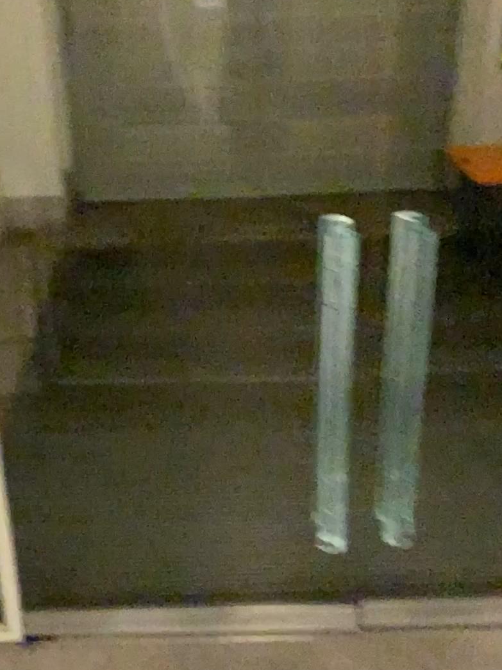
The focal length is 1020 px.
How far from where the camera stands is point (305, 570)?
3.97 metres

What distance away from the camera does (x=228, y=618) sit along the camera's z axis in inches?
145

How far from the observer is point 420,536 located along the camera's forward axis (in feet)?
14.0

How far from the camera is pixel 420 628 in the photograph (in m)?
3.74

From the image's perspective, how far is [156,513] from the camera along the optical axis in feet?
14.6
